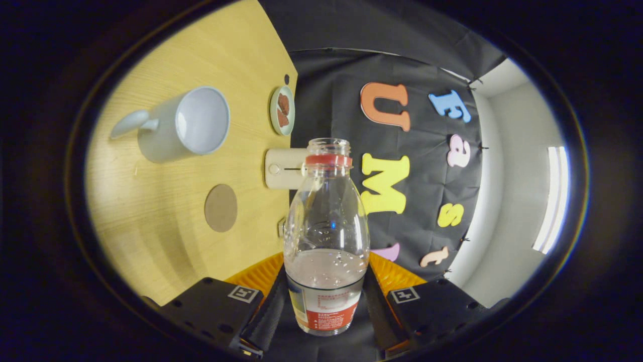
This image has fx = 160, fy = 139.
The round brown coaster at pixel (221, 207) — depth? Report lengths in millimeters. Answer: approximately 274 mm
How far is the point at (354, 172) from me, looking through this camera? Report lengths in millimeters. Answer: approximately 809 mm
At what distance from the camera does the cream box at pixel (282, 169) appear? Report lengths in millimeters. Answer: approximately 438 mm
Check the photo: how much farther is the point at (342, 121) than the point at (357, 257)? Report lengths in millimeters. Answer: approximately 662 mm
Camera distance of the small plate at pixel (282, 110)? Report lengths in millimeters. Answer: approximately 527 mm
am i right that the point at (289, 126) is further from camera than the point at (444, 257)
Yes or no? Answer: no
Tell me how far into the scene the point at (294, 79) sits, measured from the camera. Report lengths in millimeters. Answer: approximately 653 mm
